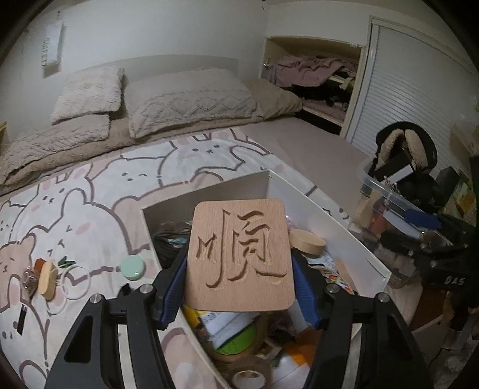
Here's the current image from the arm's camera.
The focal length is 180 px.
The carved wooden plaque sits 98 millimetres from the camera.
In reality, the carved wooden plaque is 60 millimetres wide.
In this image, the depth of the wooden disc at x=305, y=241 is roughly 266 millimetres.
